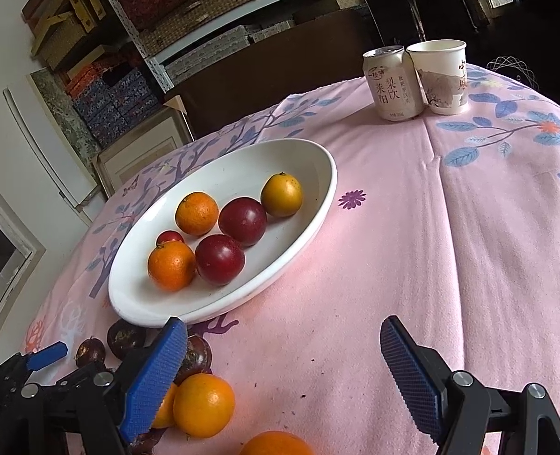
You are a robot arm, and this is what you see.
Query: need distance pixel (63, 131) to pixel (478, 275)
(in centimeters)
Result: 176.8
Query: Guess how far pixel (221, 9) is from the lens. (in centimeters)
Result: 87.6
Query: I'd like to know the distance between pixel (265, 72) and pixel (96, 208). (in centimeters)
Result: 114.3
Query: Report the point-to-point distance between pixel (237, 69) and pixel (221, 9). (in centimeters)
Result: 27.8
